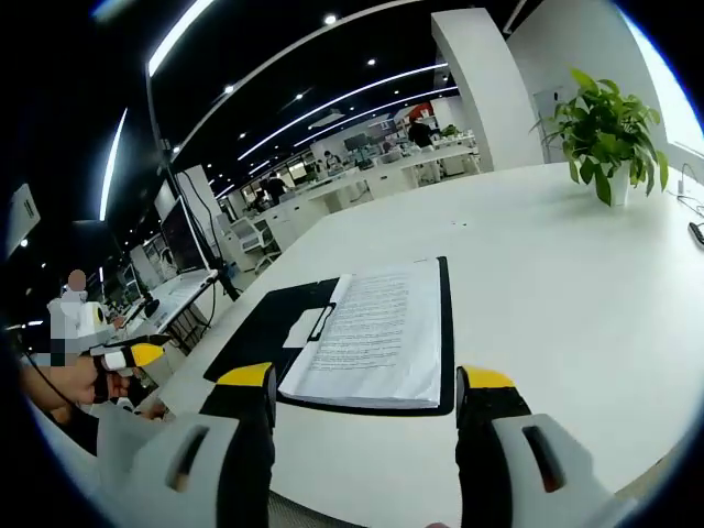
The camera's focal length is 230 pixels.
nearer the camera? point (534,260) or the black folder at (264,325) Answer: Point (534,260) is closer.
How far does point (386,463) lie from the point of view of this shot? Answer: Somewhere near 163 millimeters.
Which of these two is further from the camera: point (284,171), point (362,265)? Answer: Point (284,171), it's more distant.
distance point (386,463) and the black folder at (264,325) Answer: 404 millimeters or so.
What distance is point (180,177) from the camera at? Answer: It's roughly 3274 millimeters from the lens.
